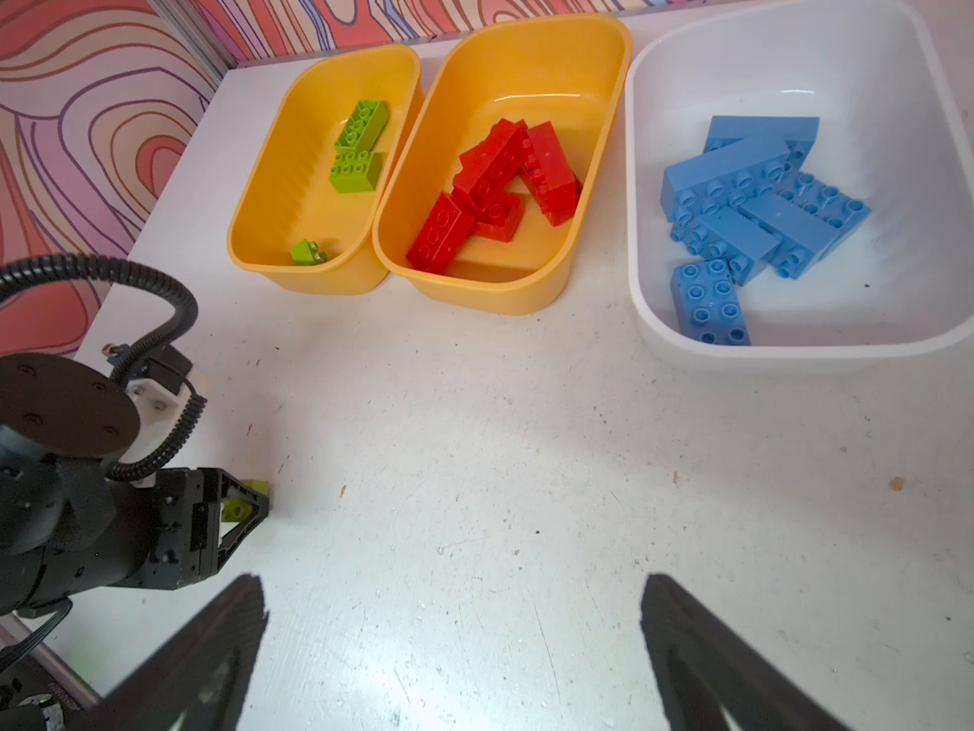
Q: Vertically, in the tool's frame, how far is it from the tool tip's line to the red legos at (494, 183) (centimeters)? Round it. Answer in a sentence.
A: The vertical component of the red legos at (494, 183)'s offset from the gripper axis, in the wrist image, is 6 centimetres up.
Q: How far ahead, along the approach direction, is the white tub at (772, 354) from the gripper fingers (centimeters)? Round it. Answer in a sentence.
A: In the gripper's forward direction, the gap from the tips to the white tub at (772, 354) measures 13 centimetres.
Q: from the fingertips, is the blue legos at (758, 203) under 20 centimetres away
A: no
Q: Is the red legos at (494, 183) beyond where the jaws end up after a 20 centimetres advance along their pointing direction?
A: yes
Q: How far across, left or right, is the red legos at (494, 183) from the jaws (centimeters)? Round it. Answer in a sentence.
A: The left/right displacement of the red legos at (494, 183) relative to the tool tip is 4 centimetres to the right.
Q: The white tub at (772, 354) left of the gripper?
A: no
